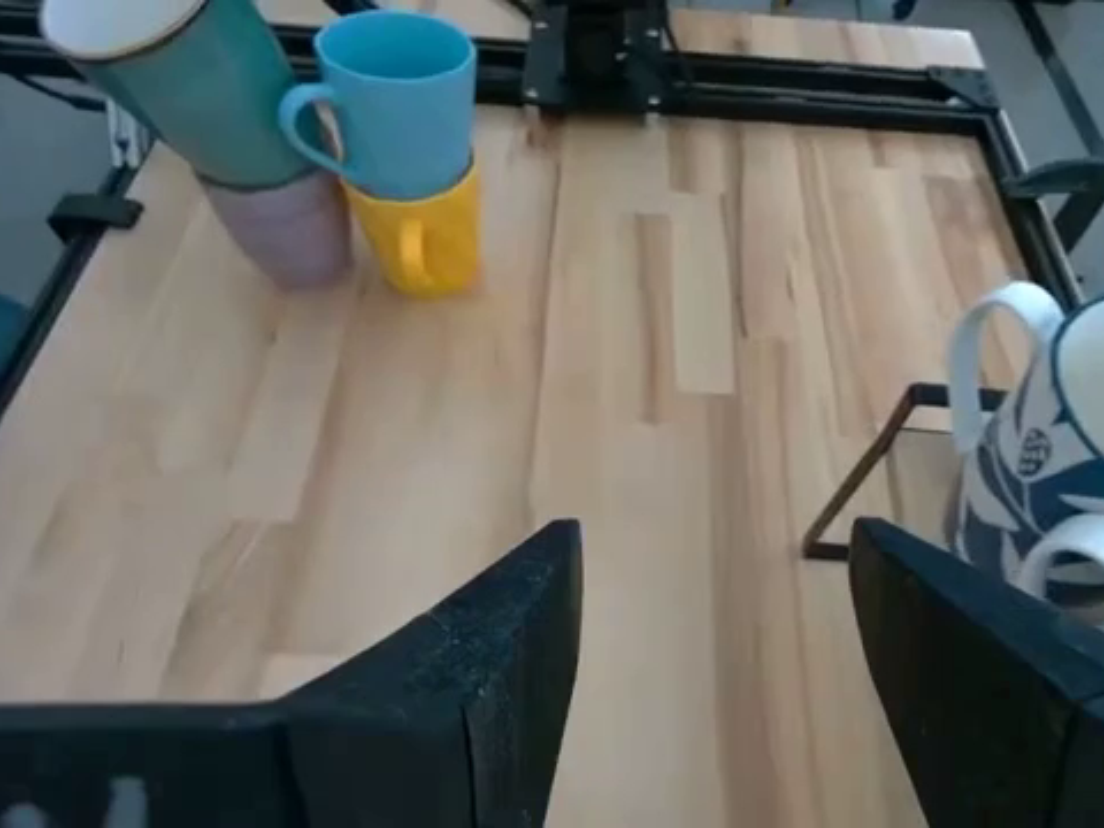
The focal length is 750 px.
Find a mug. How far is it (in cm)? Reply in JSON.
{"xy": [396, 58], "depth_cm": 46.4}
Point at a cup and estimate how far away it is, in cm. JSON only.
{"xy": [284, 219], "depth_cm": 47.3}
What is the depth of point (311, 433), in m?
0.478
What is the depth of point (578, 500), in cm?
46.8
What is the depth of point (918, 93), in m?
0.724
